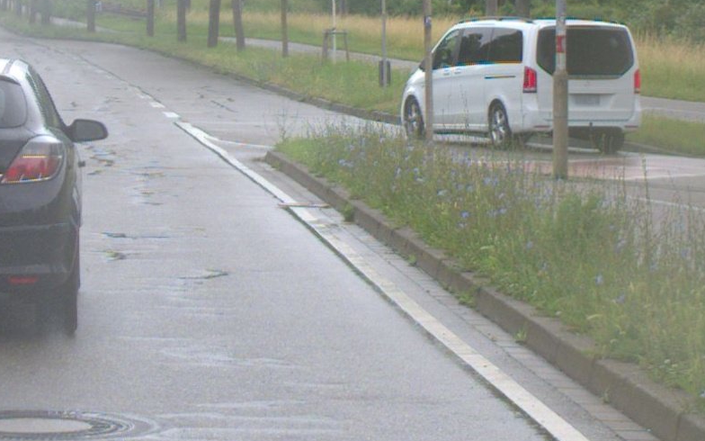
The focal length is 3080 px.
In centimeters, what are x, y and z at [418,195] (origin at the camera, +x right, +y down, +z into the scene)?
(52, -19, 2433)

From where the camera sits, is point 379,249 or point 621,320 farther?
point 379,249

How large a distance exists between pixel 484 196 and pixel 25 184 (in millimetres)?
7330

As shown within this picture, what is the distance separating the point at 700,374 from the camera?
41.6 ft

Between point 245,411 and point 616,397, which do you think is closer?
point 245,411

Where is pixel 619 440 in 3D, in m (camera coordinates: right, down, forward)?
(1.02, 0.84, 11.99)

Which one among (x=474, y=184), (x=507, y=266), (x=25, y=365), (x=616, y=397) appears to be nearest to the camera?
(x=616, y=397)

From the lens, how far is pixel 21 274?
47.4 feet

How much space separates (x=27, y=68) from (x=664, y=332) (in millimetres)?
3183

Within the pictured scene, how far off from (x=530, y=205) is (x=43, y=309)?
4.84 meters

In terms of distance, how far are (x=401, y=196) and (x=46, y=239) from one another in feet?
38.8

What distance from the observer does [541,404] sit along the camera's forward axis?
1319 cm

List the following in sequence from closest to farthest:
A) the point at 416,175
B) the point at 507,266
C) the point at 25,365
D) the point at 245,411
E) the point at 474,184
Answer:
the point at 245,411, the point at 25,365, the point at 507,266, the point at 474,184, the point at 416,175

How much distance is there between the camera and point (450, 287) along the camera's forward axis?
63.3ft

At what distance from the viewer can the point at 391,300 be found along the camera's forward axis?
18.5 metres

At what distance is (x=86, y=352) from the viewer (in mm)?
14775

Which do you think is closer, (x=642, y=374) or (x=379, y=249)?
(x=642, y=374)

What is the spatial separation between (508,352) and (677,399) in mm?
2943

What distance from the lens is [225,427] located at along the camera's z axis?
39.8 ft

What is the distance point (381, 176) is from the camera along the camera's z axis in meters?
28.0

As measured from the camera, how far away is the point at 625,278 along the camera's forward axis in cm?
1524

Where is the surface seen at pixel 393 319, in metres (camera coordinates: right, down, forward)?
(0.22, 0.55, 17.10)

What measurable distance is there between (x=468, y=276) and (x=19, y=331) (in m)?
4.35
